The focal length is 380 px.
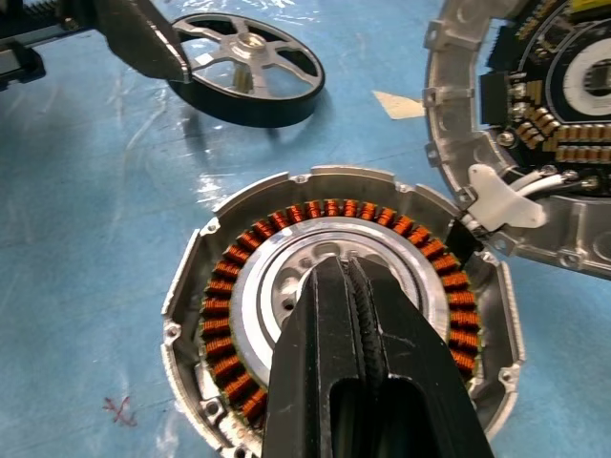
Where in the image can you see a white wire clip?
(496, 204)

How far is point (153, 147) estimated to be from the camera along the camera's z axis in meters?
0.206

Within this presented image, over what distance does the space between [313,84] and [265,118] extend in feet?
0.123

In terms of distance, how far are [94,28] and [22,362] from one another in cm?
13.2

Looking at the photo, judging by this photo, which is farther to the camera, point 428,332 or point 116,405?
point 116,405

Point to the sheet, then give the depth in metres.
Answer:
(95,210), 0.179 metres

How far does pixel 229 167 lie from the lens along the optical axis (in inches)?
7.65

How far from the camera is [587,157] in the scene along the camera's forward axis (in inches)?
3.47

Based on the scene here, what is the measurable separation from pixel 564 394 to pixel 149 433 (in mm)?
137

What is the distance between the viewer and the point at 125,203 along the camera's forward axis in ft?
0.595

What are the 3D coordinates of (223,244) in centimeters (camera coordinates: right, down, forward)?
(-2.6, 0.4, 12.3)

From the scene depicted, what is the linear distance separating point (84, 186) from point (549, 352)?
0.710 ft

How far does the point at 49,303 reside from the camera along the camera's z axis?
0.491ft

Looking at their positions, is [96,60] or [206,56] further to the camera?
[96,60]

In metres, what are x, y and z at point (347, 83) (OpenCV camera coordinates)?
(0.028, -0.093, 0.237)

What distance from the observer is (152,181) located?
190 millimetres

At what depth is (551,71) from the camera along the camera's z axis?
0.091 metres

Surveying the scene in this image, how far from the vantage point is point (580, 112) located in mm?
88

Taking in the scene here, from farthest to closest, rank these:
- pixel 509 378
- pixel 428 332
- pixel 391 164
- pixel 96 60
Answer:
pixel 96 60, pixel 391 164, pixel 509 378, pixel 428 332
